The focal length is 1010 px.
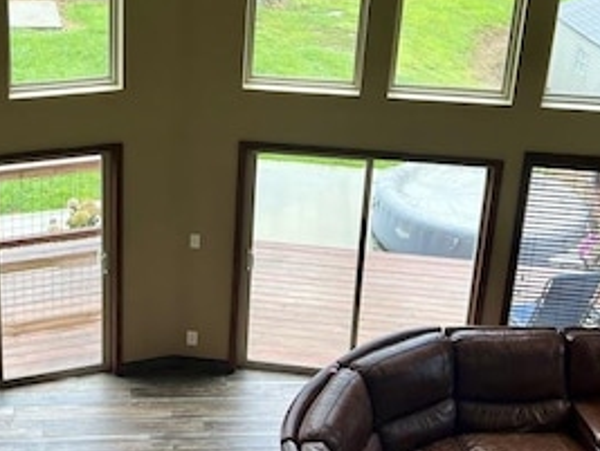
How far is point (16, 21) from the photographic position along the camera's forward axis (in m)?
6.92

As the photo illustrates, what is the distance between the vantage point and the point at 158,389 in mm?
8089

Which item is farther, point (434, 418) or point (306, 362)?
point (306, 362)

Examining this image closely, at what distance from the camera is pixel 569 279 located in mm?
8140

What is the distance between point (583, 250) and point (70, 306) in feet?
12.9

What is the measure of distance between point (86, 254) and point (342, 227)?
2.01 m

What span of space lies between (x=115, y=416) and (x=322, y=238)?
2.10 metres

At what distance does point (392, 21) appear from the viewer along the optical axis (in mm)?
7336

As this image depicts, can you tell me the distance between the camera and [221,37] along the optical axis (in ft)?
24.1

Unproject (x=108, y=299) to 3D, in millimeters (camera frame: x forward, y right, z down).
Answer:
(7992, -1513, 592)

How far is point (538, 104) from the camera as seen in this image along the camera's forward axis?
7.54 metres

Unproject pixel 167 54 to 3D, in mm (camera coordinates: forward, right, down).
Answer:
(7361, -971, -1257)

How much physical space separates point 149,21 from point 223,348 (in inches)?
110

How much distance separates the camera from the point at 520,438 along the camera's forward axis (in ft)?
23.6

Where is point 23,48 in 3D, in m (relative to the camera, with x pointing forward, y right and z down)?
(7.01, -1.97, -1.27)

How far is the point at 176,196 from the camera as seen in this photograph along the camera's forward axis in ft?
25.8

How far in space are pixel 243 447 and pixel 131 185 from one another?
2098 mm

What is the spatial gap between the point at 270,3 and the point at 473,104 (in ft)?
5.33

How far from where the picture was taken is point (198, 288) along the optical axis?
26.8 ft
